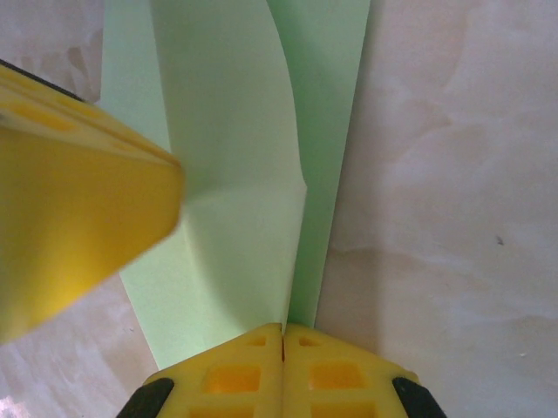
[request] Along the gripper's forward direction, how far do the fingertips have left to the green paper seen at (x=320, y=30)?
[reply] Around 0.021 meters to go.
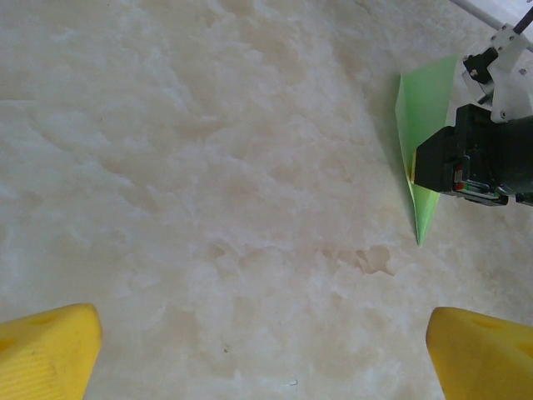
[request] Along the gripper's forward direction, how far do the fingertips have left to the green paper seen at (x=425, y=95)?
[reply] Around 0.288 meters to go.
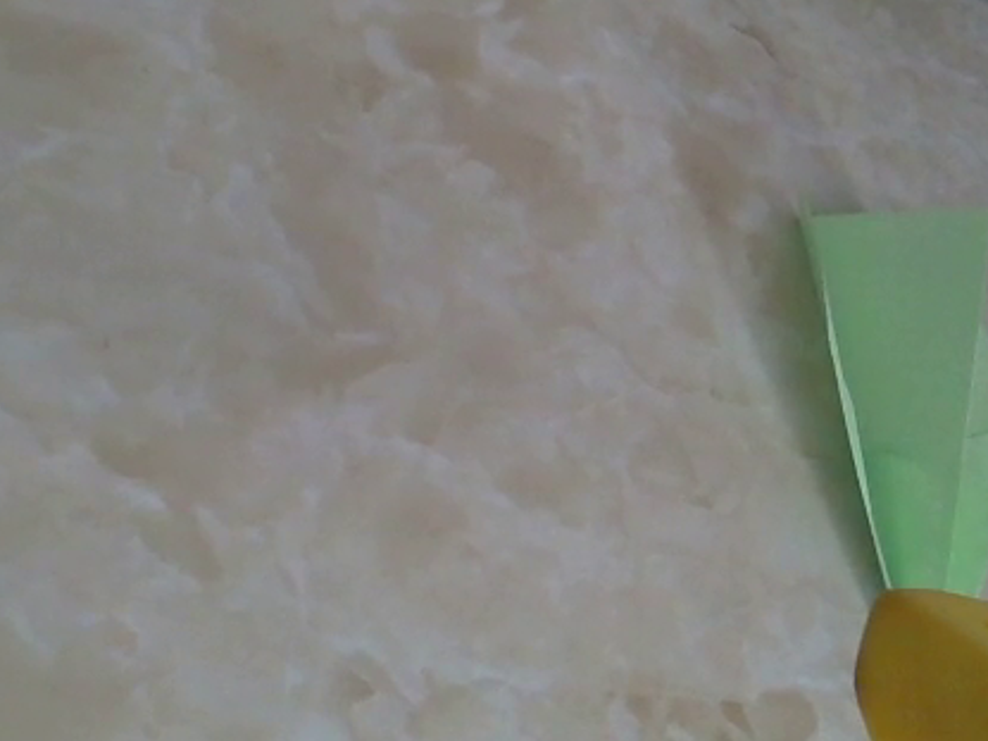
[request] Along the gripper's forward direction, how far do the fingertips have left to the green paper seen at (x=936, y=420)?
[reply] Around 0.221 meters to go.
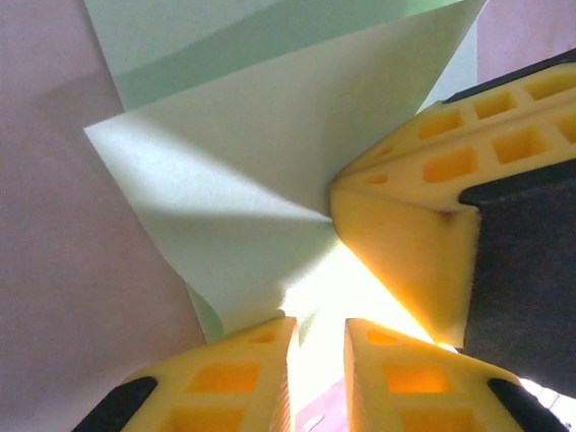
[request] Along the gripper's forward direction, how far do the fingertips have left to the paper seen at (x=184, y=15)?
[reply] Around 0.005 meters to go.
